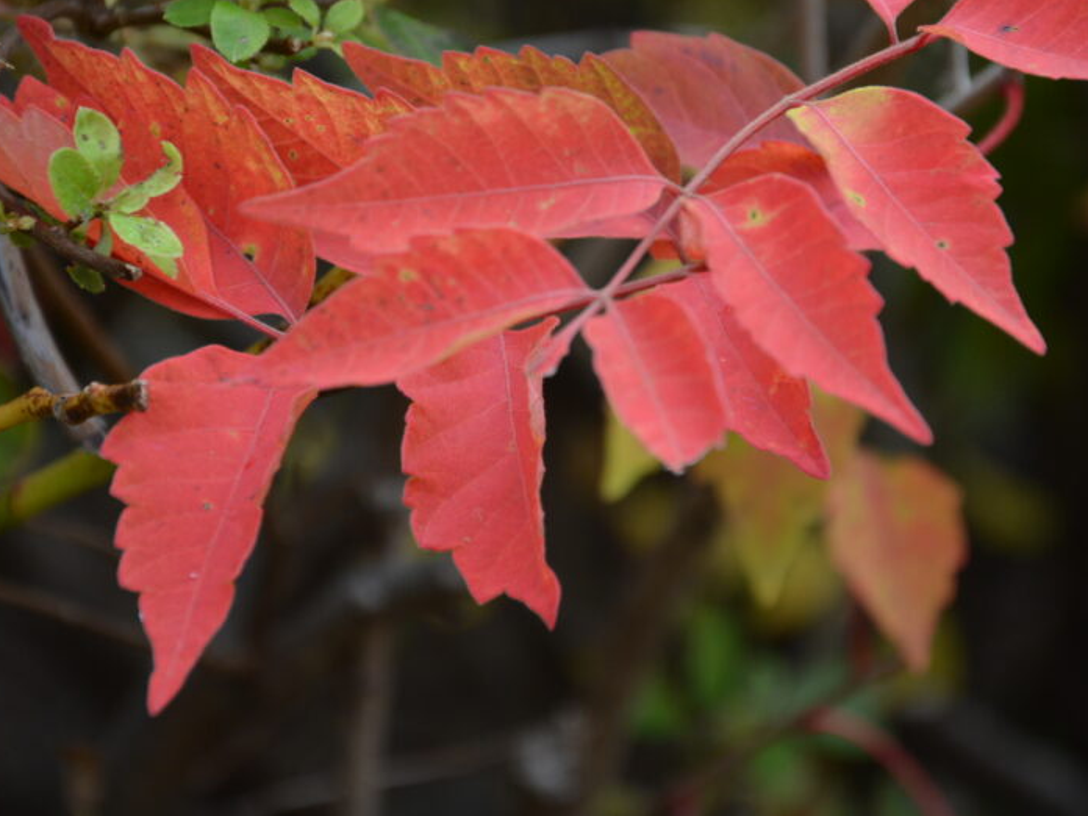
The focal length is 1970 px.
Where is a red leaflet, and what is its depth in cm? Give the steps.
Position in the image: (479, 171)
Opposite edges: (247, 208), (638, 149)
Size in pixels = sqrt((638 - 247)^2 + (208 - 149)^2) = 395 px
True size: about 5.8 cm
Depth = focal length * true size / size in pixels = 1970 * 5.8 / 395 = 28.9 cm
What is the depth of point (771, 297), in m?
0.276
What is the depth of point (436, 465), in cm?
30.3
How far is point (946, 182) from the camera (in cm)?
29.4
